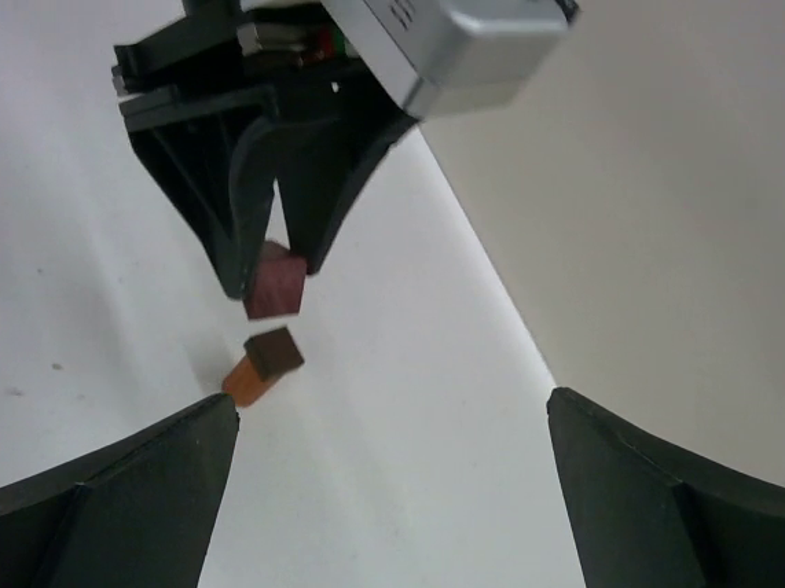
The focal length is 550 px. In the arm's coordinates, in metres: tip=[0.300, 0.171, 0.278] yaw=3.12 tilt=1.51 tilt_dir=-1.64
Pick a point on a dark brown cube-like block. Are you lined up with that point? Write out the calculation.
Dark brown cube-like block: at (275, 294)
Going straight down, the gripper lands at: (143, 572)
Offset right in the picture ~ -0.010 m (measured in the arm's xy plane; from this camera angle, the point appears right of the landing spot)
Offset up in the picture ~ 0.089 m
Picture right, in the arm's axes = (cos(yaw), sin(yaw)) = (cos(3.12), sin(3.12)) = (-1.000, 0.022)
Picture up, in the arm's axes = (-sin(yaw), cos(yaw)) = (-0.022, -1.000)
Move = offset right * picture right + offset up * picture up = -0.010 * (-1.000, 0.022) + 0.089 * (-0.022, -1.000) = (0.008, -0.089) m
Target = tip + move = (0.300, 0.171) + (0.008, -0.089) = (0.308, 0.082) m
Distance to move = sqrt(0.008**2 + (-0.089)**2) = 0.089 m
Lined up (within 0.02 m)? 0.089 >= 0.02, so no
